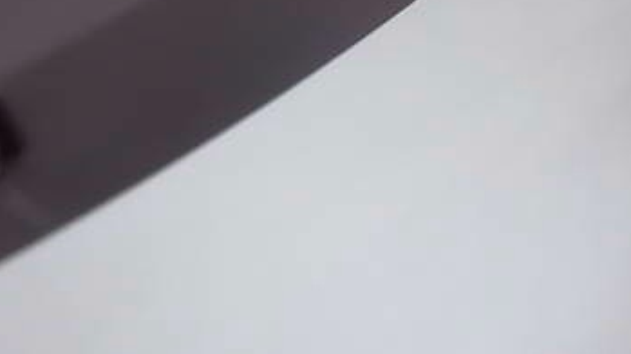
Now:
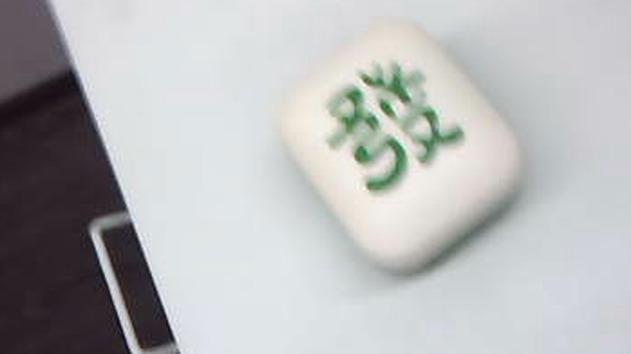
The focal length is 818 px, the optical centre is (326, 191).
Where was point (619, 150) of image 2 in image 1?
out of view
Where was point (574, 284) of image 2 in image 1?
out of view
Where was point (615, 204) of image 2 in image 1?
out of view
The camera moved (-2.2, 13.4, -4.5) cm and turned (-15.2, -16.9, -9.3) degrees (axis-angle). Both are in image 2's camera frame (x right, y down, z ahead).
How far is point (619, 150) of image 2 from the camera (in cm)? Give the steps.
In image 1: out of view, so can't triangulate
Depth by eye ~ 40.9 cm
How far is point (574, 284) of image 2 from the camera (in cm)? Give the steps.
In image 1: out of view, so can't triangulate
Depth by eye ~ 39.6 cm
